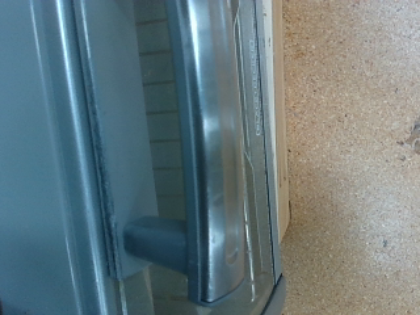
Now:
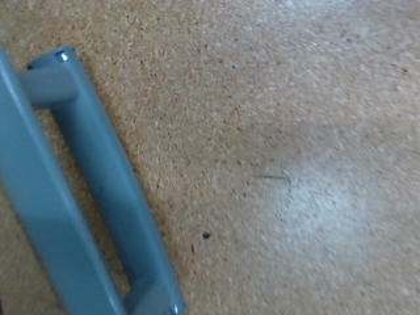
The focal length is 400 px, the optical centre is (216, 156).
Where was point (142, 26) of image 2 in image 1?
out of view
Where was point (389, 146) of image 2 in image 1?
out of view
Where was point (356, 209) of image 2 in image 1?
out of view
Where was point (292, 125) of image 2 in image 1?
out of view
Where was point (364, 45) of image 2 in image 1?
out of view
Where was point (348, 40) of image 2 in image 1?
out of view
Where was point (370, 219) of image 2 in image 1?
out of view
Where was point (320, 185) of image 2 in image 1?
out of view
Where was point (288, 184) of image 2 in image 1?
out of view
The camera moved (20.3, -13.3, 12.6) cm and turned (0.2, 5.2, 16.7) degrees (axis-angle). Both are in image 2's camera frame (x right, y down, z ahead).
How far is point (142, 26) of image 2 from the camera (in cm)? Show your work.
In image 1: out of view, so can't triangulate
Depth by eye ≈ 18.3 cm
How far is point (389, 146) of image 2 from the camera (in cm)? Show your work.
In image 1: out of view, so can't triangulate
Depth by eye ≈ 17.8 cm
